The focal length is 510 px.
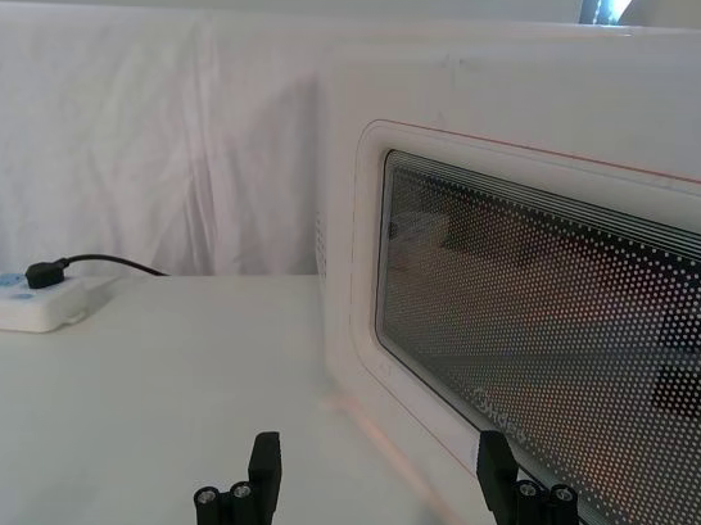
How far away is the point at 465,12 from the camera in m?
0.835

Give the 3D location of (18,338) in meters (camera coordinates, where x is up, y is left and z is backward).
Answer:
(-0.070, 0.305, -0.462)

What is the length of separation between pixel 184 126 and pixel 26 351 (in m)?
0.317

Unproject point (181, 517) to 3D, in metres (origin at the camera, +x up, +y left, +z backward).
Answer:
(-0.141, 0.093, -0.277)

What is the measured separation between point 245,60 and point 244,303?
29.1cm

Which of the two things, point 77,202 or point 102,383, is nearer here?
point 102,383

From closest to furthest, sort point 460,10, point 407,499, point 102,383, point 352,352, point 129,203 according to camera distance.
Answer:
point 407,499 → point 352,352 → point 102,383 → point 129,203 → point 460,10

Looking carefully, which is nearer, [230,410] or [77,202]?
[230,410]

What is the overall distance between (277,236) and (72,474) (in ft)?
1.391

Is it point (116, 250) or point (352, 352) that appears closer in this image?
point (352, 352)

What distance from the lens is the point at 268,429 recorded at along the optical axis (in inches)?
13.83

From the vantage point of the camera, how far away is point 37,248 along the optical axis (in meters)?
0.656

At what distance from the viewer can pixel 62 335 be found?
467mm

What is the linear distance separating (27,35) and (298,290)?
42.1 centimetres

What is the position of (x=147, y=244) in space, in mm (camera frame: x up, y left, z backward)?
(24, 268, -671)

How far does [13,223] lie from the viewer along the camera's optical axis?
0.642 m

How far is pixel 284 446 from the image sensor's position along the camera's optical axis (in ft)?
1.102

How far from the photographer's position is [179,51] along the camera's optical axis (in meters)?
0.596

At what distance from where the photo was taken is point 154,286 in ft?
1.905

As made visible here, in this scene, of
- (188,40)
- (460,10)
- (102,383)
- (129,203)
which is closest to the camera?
(102,383)

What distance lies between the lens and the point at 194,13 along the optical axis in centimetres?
59.8

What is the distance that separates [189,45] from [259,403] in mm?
436
